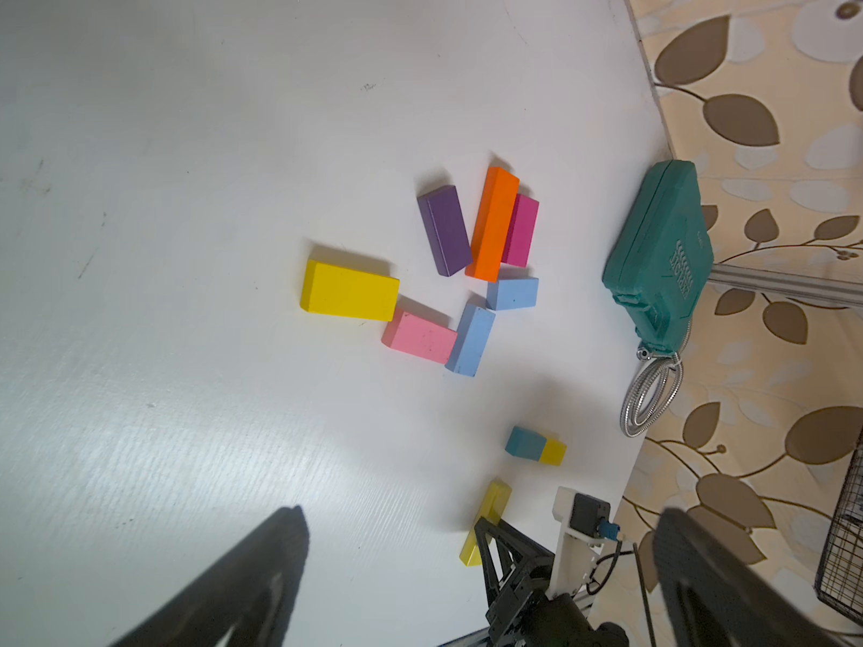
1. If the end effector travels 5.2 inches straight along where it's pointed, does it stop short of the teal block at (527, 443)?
yes
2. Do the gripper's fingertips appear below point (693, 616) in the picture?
no
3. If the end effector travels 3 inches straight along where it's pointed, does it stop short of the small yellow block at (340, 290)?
yes
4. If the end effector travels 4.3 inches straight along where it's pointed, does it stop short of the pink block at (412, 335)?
yes
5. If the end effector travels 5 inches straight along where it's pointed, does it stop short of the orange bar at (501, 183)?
yes
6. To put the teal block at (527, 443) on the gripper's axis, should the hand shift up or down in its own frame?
down
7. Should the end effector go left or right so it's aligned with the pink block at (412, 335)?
left
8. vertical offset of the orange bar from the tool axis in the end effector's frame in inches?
1.9 inches up
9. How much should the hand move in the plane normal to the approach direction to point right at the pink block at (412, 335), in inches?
2.1 inches left / 1.9 inches down
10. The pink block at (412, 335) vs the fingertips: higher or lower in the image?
higher
